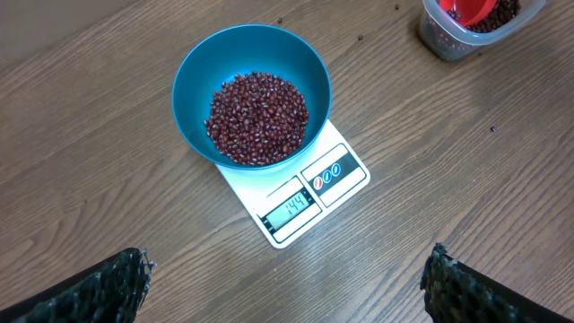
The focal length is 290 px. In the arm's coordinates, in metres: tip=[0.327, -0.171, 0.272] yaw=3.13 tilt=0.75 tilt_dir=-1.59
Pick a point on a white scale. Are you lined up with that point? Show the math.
White scale: pixel (290, 194)
Going straight down, the gripper lands at: (284, 253)
Offset right in the image ≈ 0.005 m
Offset up in the image ≈ 0.070 m
Image right, in the arm's axes = (cos(yaw), sin(yaw)) = (cos(3.13), sin(3.13)) = (-1.000, 0.012)
Image up, in the arm's axes = (-sin(yaw), cos(yaw)) = (-0.012, -1.000)
Move = offset right × image right + offset up × image up = 0.005 × (-1.000, 0.012) + 0.070 × (-0.012, -1.000) = (-0.006, -0.070) m
Target = tip + move = (0.327, -0.171) + (-0.006, -0.070) = (0.321, -0.241) m
Distance to move = √((-0.006)² + (-0.070)²) = 0.070 m
Lined up (within 0.02 m)? 0.070 ≥ 0.02, so no
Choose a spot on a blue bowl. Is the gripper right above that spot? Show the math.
Blue bowl: pixel (247, 48)
Going straight down, the gripper lands at: (284, 253)
Offset right in the image ≈ -0.048 m
Offset up in the image ≈ 0.234 m
Image right, in the arm's axes = (cos(yaw), sin(yaw)) = (cos(3.13), sin(3.13)) = (-1.000, 0.012)
Image up, in the arm's axes = (-sin(yaw), cos(yaw)) = (-0.012, -1.000)
Move = offset right × image right + offset up × image up = -0.048 × (-1.000, 0.012) + 0.234 × (-0.012, -1.000) = (0.045, -0.235) m
Target = tip + move = (0.327, -0.171) + (0.045, -0.235) = (0.372, -0.406) m
Distance to move = √(0.045² + (-0.235)²) = 0.239 m
Lined up (within 0.02 m)? 0.239 ≥ 0.02, so no
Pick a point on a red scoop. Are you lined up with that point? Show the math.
Red scoop: pixel (469, 13)
Going straight down, the gripper lands at: (284, 253)
Offset right in the image ≈ 0.241 m
Offset up in the image ≈ 0.308 m
Image right, in the arm's axes = (cos(yaw), sin(yaw)) = (cos(3.13), sin(3.13)) = (-1.000, 0.012)
Image up, in the arm's axes = (-sin(yaw), cos(yaw)) = (-0.012, -1.000)
Move = offset right × image right + offset up × image up = 0.241 × (-1.000, 0.012) + 0.308 × (-0.012, -1.000) = (-0.245, -0.305) m
Target = tip + move = (0.327, -0.171) + (-0.245, -0.305) = (0.082, -0.476) m
Distance to move = √((-0.245)² + (-0.305)²) = 0.391 m
Lined up (within 0.02 m)? 0.391 ≥ 0.02, so no
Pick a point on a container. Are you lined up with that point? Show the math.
Container: pixel (451, 40)
Going straight down, the gripper lands at: (284, 253)
Offset right in the image ≈ 0.216 m
Offset up in the image ≈ 0.271 m
Image right, in the arm's axes = (cos(yaw), sin(yaw)) = (cos(3.13), sin(3.13)) = (-1.000, 0.012)
Image up, in the arm's axes = (-sin(yaw), cos(yaw)) = (-0.012, -1.000)
Move = offset right × image right + offset up × image up = 0.216 × (-1.000, 0.012) + 0.271 × (-0.012, -1.000) = (-0.219, -0.268) m
Target = tip + move = (0.327, -0.171) + (-0.219, -0.268) = (0.108, -0.439) m
Distance to move = √((-0.219)² + (-0.268)²) = 0.346 m
Lined up (within 0.02 m)? 0.346 ≥ 0.02, so no
